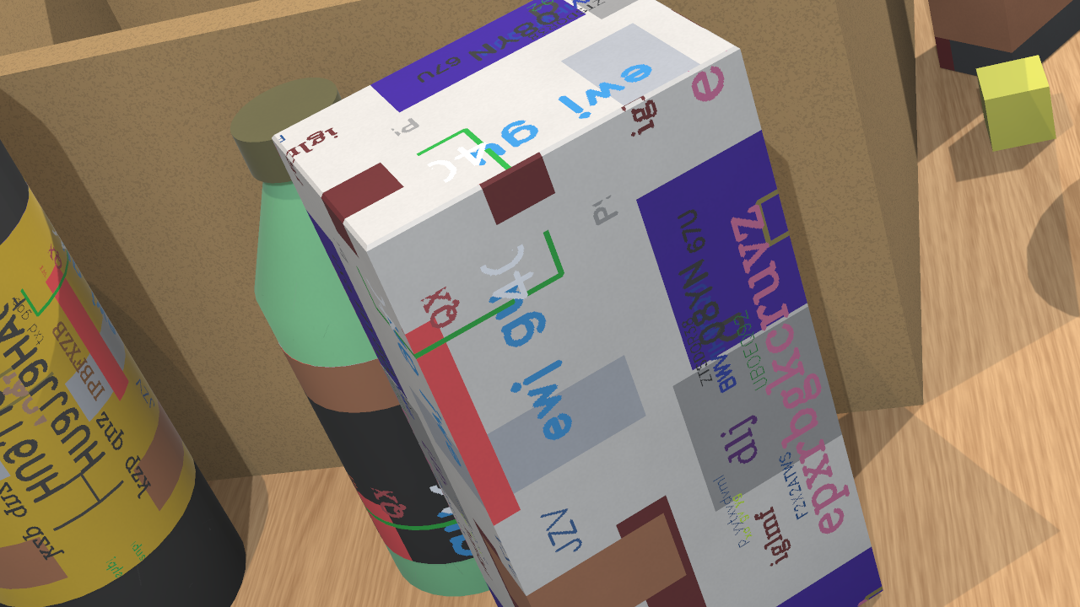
Input: Please tell me the depth of the block at pixel (1016,103) as seen from the camera. Round it.
Output: About 22 inches.
Input: Next, the distance between the spot at pixel (40,374) and the block at pixel (1016,103). Round it.
Output: approx 14 inches
Input: Estimate the distance that separates the spot at pixel (1,544) and the spot at pixel (299,228). Round it.
Output: That's roughly 5 inches.
